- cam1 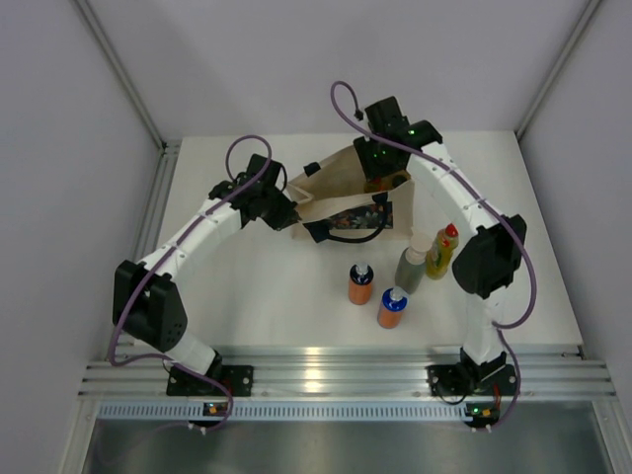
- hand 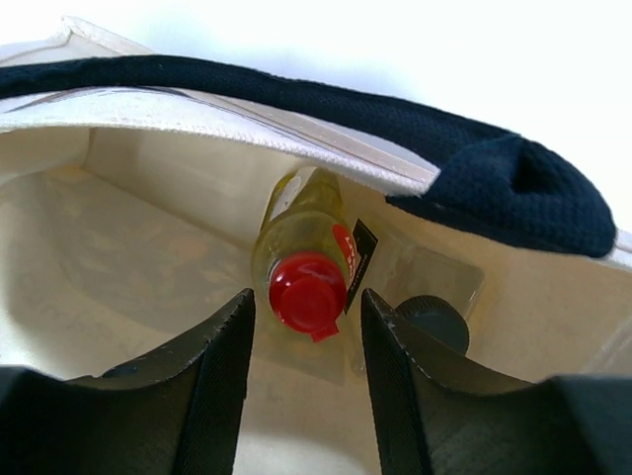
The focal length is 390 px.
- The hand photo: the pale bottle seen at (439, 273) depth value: 184 mm.
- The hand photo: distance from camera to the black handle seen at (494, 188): 69 mm.
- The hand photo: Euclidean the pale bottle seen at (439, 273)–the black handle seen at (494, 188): 121 mm.
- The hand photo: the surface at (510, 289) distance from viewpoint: 173 mm.
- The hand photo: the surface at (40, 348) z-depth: 157 mm.
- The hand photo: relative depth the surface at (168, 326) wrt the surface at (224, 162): -110 mm.
